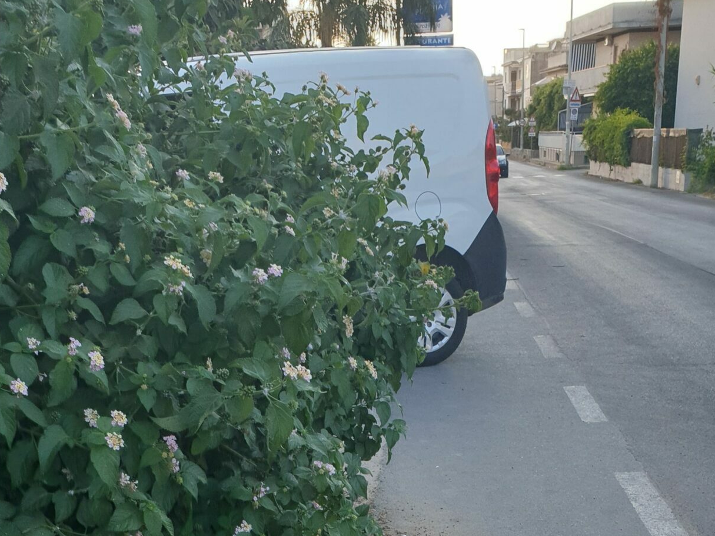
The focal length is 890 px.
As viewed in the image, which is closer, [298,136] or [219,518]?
[219,518]

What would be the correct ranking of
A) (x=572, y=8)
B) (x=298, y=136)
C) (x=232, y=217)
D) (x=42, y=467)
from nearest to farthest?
1. (x=42, y=467)
2. (x=232, y=217)
3. (x=298, y=136)
4. (x=572, y=8)

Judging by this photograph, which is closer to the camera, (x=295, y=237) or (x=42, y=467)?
(x=42, y=467)

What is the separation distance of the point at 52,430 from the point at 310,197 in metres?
1.22

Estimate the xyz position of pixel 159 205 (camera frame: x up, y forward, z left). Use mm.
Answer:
(140, 2004, 445)

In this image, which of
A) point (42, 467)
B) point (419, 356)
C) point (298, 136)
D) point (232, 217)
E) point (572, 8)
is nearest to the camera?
point (42, 467)

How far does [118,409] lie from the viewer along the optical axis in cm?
202

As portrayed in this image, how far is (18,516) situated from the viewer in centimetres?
195

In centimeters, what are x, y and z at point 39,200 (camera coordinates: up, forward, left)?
(16, 209, 74)

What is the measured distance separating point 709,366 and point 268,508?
5.23 metres

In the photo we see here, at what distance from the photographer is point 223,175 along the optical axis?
2928 mm

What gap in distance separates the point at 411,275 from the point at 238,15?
3.29 meters

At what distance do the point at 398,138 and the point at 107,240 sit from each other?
5.39 ft

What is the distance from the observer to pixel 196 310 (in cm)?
217

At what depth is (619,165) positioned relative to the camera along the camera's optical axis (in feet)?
125

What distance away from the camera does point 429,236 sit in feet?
11.5

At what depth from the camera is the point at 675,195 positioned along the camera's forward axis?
27.4 metres

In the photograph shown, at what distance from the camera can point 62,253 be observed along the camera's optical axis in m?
2.07

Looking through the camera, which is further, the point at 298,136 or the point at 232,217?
the point at 298,136

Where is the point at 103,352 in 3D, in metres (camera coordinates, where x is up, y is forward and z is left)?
(-0.19, 2.03, 0.58)

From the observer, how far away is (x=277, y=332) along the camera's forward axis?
7.04 ft

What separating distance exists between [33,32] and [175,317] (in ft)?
2.38

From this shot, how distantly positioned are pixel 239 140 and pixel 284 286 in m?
0.96
